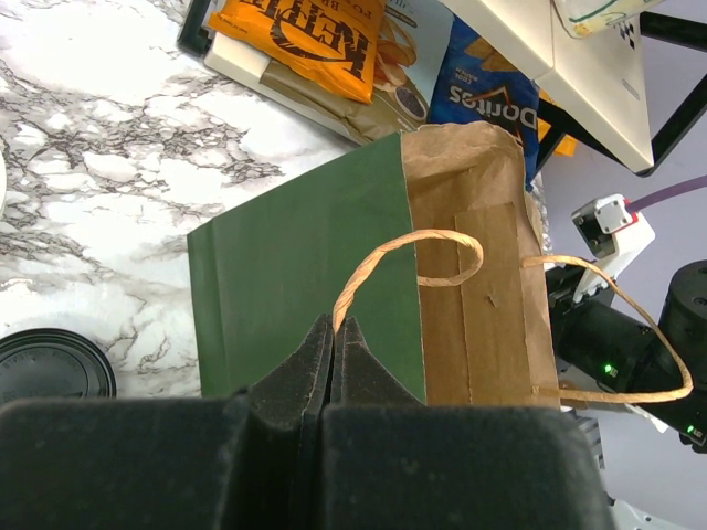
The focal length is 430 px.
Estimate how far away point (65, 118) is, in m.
0.346
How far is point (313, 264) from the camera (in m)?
0.236
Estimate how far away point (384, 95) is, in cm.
48.6
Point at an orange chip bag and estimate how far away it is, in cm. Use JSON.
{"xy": [325, 39], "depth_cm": 42.5}
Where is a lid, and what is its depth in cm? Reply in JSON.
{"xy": [45, 363], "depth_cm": 29.8}
